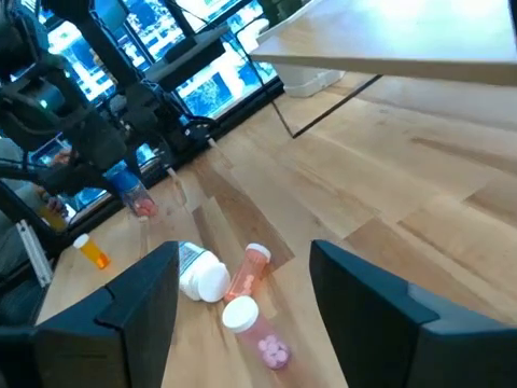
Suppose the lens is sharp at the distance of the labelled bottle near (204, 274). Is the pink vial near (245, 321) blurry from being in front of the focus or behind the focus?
in front of the focus
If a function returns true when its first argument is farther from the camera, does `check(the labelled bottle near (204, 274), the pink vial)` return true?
yes
